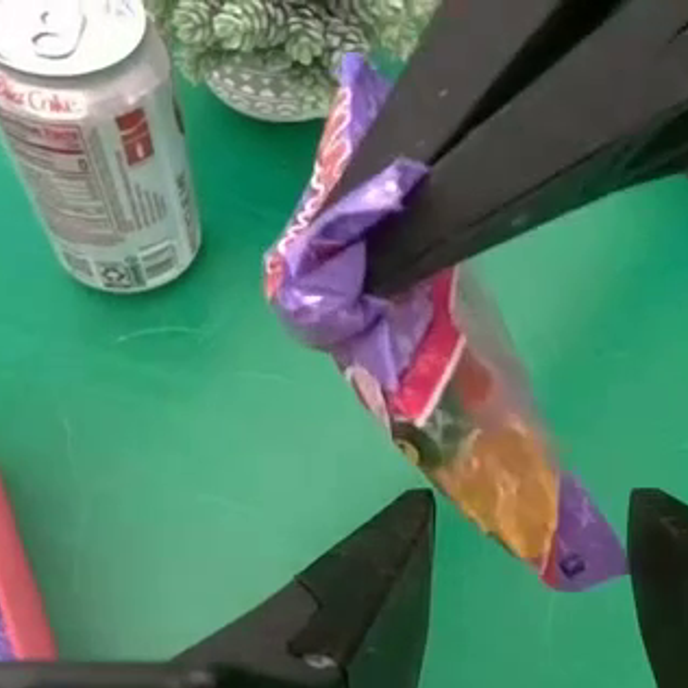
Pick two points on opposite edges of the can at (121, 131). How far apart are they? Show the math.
Actual span ≈ 6.1 cm
Endpoints: (12, 156), (181, 118)
Span in pixels = √((181 - 12)² + (156 - 118)²) = 173 px
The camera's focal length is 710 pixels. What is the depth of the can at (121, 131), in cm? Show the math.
Depth = focal length × actual span / span in pixels = 710 × 6.1 / 173 = 25.0 cm
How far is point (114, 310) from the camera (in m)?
0.325
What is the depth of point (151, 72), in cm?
24.3
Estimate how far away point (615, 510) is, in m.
0.332
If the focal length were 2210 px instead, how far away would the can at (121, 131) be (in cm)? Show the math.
Depth = focal length × actual span / span in pixels = 2210 × 6.1 / 173 = 77.9 cm
